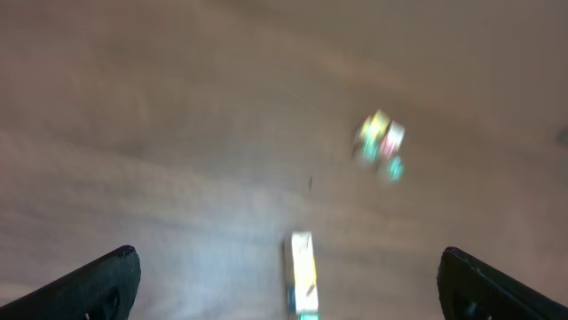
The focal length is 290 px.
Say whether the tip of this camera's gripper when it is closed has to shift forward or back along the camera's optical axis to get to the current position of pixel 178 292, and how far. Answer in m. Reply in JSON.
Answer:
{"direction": "forward", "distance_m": 0.244}

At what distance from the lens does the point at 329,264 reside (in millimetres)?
424

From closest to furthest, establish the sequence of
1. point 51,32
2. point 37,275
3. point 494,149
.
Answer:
point 37,275
point 51,32
point 494,149

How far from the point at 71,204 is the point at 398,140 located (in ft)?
1.71

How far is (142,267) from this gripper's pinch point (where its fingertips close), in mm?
306

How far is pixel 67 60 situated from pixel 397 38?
0.59m

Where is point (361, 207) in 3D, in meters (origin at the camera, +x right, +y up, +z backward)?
(0.130, -0.079, -0.487)

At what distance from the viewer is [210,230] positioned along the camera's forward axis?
0.38 meters

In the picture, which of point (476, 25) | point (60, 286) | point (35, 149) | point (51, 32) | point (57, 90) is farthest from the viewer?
point (476, 25)

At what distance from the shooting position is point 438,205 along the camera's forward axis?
0.56 meters

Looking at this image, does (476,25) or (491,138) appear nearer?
(476,25)

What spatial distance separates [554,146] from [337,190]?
780 millimetres

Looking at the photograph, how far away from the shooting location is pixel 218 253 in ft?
1.23

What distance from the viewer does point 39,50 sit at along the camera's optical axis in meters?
0.40

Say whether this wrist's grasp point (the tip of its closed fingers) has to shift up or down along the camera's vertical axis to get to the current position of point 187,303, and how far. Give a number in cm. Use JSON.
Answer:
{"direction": "down", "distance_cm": 13.5}

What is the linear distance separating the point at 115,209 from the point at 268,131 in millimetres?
248

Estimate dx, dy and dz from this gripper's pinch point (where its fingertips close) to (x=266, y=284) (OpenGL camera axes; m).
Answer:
(-0.023, -0.129, -0.285)

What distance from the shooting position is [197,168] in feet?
1.35

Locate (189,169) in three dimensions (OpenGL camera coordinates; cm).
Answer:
(-13.5, -1.2, -40.6)

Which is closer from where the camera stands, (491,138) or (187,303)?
(187,303)

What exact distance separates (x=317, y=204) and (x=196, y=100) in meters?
0.25

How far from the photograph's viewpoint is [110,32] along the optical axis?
1.478ft

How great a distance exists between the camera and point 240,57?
52.8 centimetres

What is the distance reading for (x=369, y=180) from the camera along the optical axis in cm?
51.9

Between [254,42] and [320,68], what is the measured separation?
145 millimetres

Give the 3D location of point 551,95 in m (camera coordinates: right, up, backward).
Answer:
(0.653, 0.159, -0.699)

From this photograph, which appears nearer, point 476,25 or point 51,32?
point 51,32
